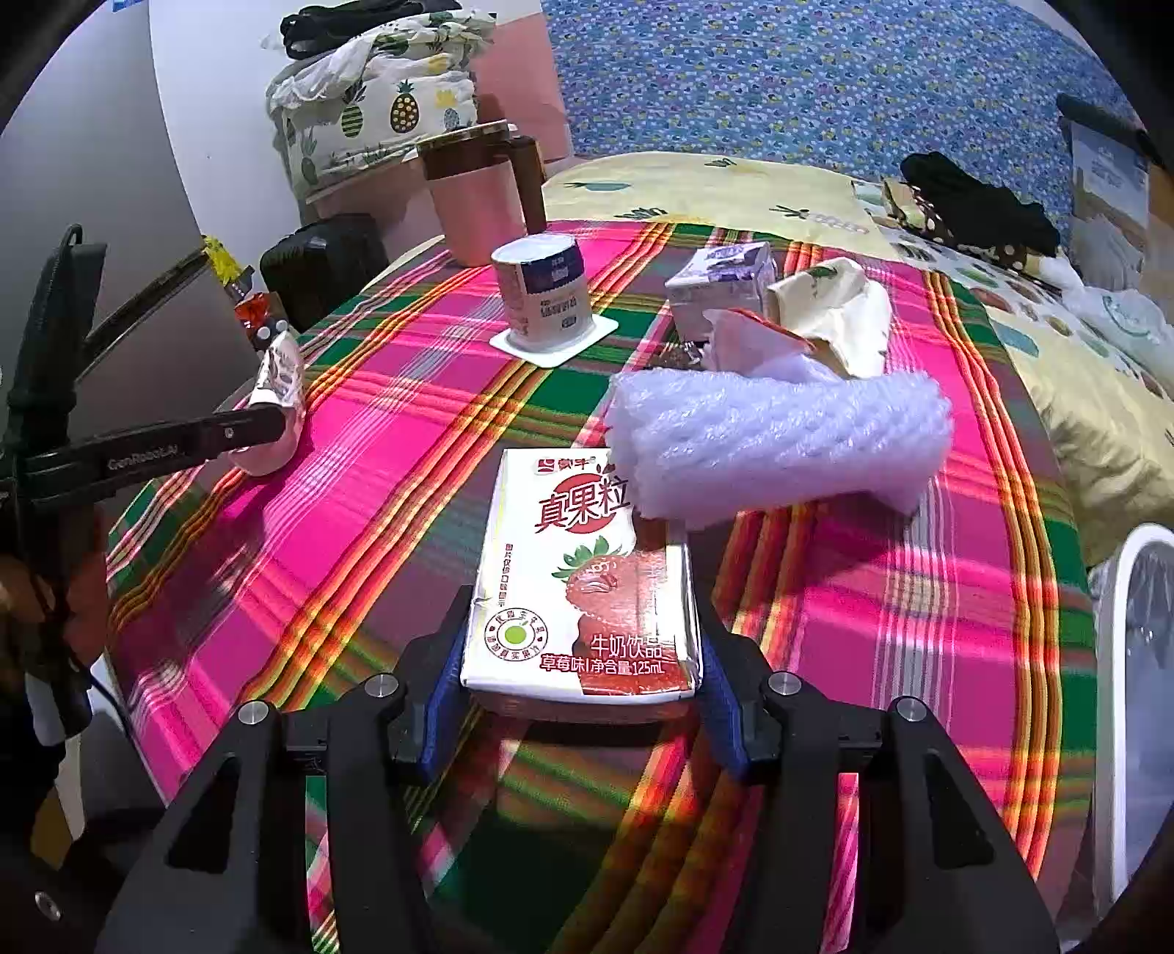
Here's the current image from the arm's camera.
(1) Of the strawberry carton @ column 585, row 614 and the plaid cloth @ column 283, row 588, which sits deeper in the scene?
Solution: plaid cloth
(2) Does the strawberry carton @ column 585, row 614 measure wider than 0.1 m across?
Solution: No.
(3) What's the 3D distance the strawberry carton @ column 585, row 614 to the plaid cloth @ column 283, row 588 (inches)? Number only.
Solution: 5.7
